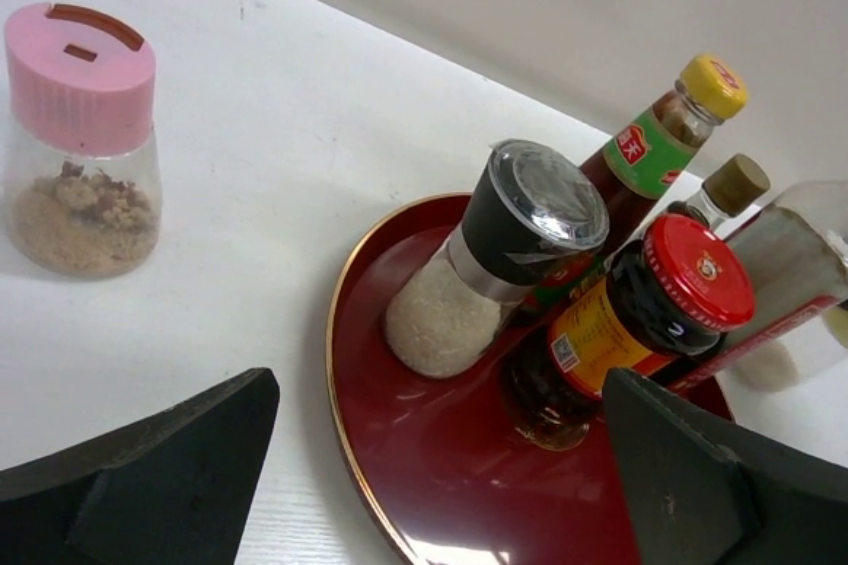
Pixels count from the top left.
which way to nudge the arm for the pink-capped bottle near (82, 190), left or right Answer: left
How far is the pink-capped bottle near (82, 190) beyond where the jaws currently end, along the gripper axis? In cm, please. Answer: 10.4
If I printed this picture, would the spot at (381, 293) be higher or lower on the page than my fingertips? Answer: higher
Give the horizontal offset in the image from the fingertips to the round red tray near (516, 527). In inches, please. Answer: 1.5 to the right
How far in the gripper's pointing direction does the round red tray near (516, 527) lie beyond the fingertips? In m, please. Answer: 0.024
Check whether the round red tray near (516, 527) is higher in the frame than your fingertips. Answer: no
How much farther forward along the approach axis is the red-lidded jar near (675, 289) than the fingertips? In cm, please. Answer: 9.0
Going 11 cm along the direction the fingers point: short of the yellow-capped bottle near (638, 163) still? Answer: yes
